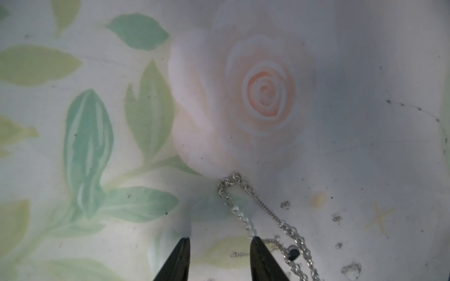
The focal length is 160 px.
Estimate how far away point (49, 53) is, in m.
0.073
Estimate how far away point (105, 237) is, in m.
0.092
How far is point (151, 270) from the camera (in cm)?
10.1
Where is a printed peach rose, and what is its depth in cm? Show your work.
Position in the image: (242, 69)
Endpoints: (172, 92), (315, 83)
Apparent size = √((315 - 172)² + (92 - 83)²) = 143 px
True size ≈ 8.8 cm
Depth = focal length × true size / apparent size = 160 × 8.8 / 143 = 9.8 cm
